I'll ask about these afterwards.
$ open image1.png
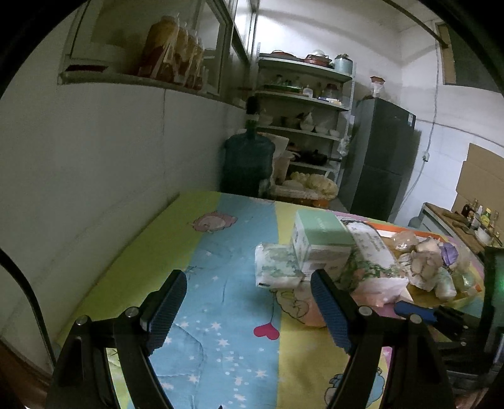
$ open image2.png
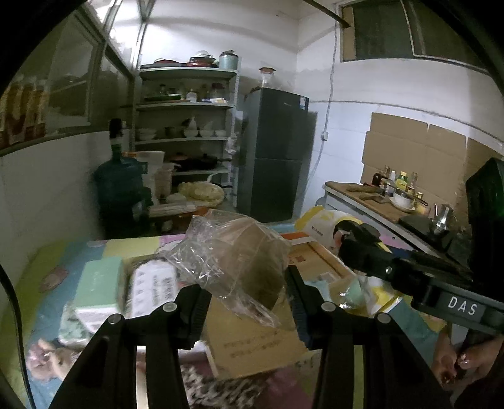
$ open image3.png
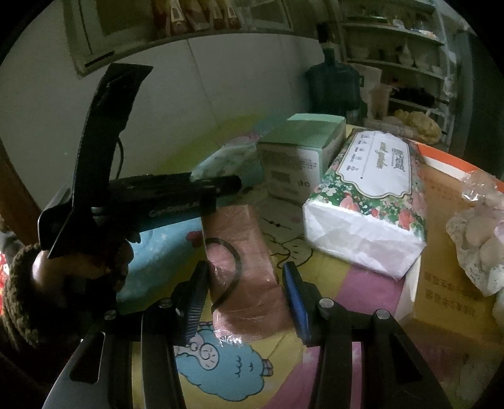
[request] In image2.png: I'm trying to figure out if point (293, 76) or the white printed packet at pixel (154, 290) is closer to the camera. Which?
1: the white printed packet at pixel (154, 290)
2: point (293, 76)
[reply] 1
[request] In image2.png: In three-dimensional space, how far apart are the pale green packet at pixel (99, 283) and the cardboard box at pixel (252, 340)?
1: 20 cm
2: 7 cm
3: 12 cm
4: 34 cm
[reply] 1
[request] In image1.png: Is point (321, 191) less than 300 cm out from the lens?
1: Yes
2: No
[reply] 1
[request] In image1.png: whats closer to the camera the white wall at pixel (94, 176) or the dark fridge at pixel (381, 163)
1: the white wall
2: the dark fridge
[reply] 1
